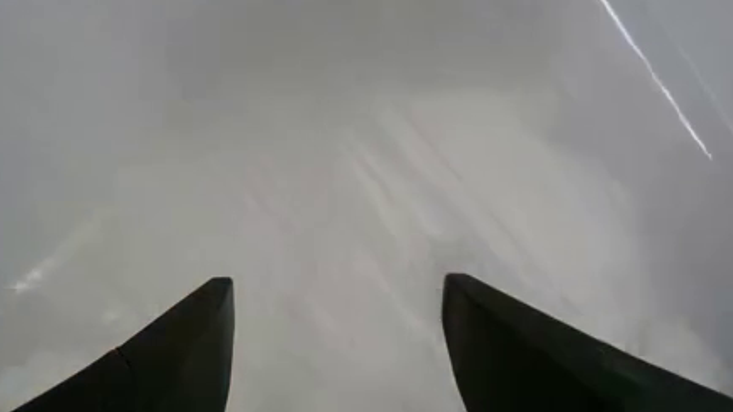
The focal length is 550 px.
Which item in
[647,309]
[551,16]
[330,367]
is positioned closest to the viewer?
[551,16]

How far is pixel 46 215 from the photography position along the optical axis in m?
0.195

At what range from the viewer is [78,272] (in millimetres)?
207

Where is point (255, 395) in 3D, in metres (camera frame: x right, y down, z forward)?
(-0.048, 0.082, 0.232)

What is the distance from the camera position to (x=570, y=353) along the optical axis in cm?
7.6

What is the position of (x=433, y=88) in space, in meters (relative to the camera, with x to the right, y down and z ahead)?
(0.019, -0.035, 0.169)

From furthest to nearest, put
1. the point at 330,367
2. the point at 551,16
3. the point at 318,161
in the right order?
the point at 330,367
the point at 318,161
the point at 551,16

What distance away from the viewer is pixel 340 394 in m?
0.228

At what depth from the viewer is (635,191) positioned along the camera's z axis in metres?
0.182

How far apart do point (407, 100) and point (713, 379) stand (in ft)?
0.502

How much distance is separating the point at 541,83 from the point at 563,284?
2.83 inches

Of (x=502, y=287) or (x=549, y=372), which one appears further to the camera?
(x=502, y=287)

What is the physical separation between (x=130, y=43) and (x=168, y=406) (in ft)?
0.446

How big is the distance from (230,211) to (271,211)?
0.015 m

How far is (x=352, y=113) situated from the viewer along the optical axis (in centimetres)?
17.3

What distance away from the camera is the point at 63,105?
0.573ft

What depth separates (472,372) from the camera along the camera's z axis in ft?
0.313

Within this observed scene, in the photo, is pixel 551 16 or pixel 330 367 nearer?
pixel 551 16

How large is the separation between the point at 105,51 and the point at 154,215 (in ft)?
0.195

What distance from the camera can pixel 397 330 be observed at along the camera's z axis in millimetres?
211

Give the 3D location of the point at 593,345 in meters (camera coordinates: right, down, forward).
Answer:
(0.031, 0.019, 0.079)

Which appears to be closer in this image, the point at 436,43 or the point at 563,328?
the point at 563,328

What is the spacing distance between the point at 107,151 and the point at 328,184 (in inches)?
3.08
